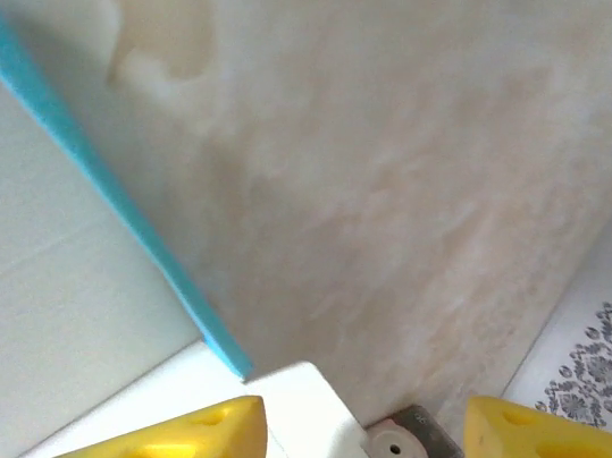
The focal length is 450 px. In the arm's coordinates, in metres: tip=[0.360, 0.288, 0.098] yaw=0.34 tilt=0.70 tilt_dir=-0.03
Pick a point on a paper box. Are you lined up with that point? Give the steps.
Paper box: at (68, 268)
Spot straight below the gripper: (195, 220)
Gap right in the image: about -0.039 m
Gap up in the image: about 0.000 m
Image right, in the arm's axes = (cos(yaw), sin(yaw)) = (cos(0.34), sin(0.34)) = (0.943, 0.333)
Image up, in the arm's axes = (-sin(yaw), cos(yaw)) = (-0.333, 0.943)
Move = gap right * image right + gap up * image up = -0.039 * (0.943, 0.333) + 0.000 * (-0.333, 0.943) = (-0.037, -0.013) m
Goal = tip + move = (0.360, 0.288) + (-0.037, -0.013) = (0.323, 0.275) m
Length of the move = sqrt((-0.037)^2 + (-0.013)^2) = 0.039 m
Lined up (within 0.02 m)? 0.039 >= 0.02, so no
